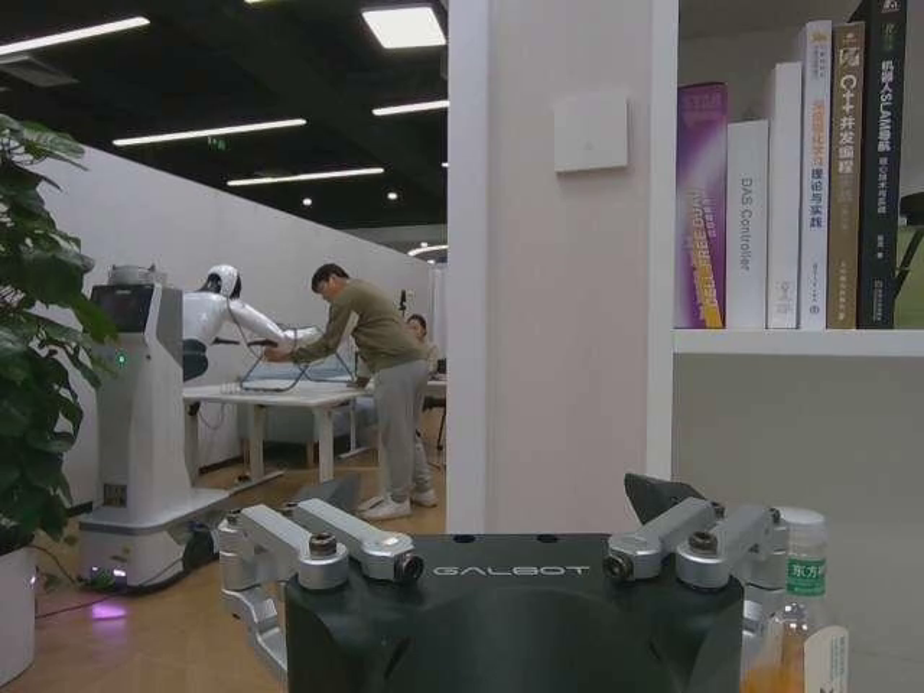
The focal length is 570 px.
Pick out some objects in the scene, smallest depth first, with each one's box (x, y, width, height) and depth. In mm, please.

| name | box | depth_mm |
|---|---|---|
| black book | [852, 0, 56, 328] | 424 |
| brown book | [827, 22, 38, 307] | 426 |
| white book | [797, 20, 36, 311] | 432 |
| white book | [767, 62, 36, 267] | 440 |
| white book | [726, 120, 44, 209] | 455 |
| purple book | [674, 84, 54, 244] | 463 |
| white wall switch | [554, 91, 74, 82] | 662 |
| white table | [183, 380, 187, 102] | 3094 |
| ceiling light | [362, 6, 84, 43] | 4565 |
| ceiling light | [0, 16, 150, 39] | 4818 |

